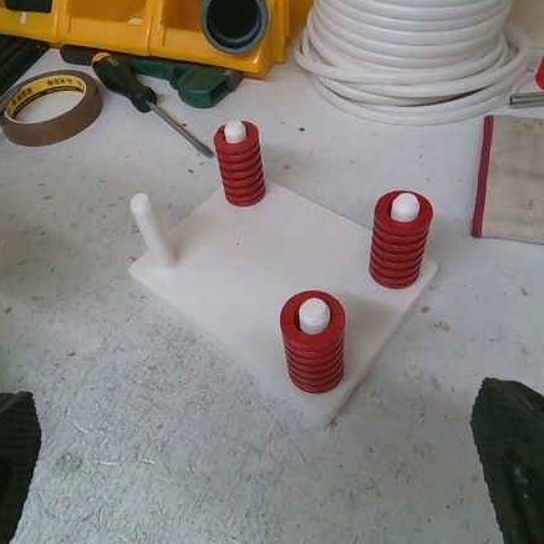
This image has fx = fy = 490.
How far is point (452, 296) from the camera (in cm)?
29.1
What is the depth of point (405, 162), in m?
0.37
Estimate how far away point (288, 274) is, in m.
0.30
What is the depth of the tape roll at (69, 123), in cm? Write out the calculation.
Physical size ≈ 9.6 cm
Opposite edges: (0, 126), (98, 90)
Size in pixels = √((98 − 0)² + (126 − 90)²) = 104 px
Depth = focal length × physical size / size in pixels = 490 × 9.6 / 104 = 45.2 cm
